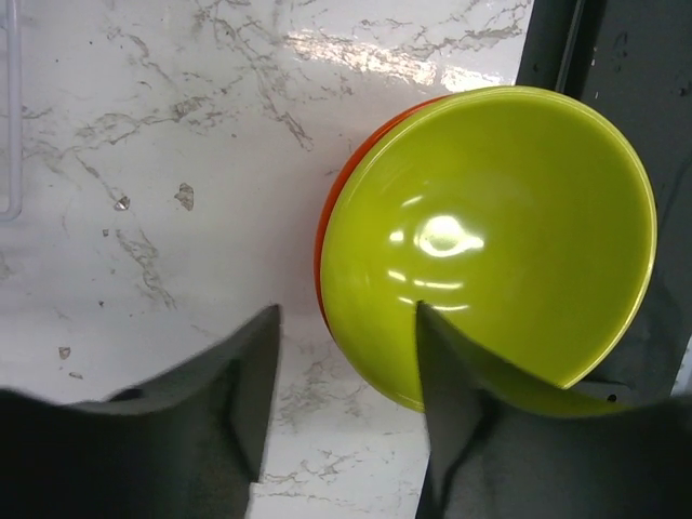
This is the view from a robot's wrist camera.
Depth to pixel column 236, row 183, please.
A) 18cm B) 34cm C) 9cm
A)
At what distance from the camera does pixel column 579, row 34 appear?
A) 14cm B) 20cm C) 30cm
B)
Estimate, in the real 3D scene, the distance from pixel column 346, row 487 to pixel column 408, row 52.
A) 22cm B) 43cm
A)
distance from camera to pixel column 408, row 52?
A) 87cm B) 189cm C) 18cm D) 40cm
C)
